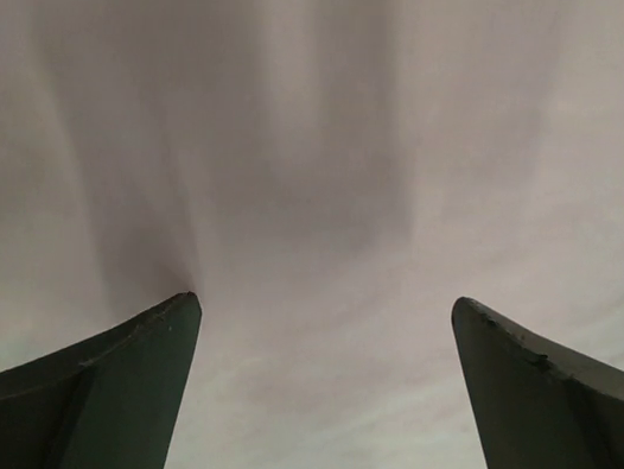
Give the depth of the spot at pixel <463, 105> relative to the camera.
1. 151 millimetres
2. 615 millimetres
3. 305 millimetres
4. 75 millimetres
1
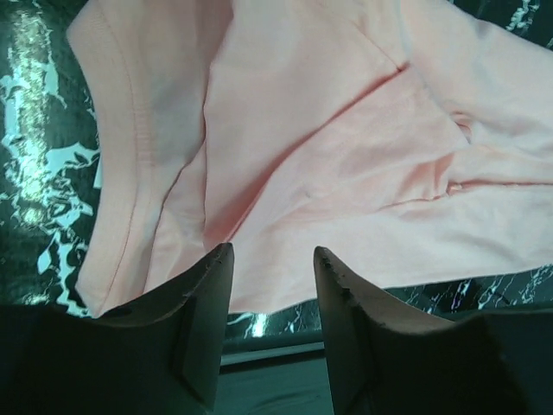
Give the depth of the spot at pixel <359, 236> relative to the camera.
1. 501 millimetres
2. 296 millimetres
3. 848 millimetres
2
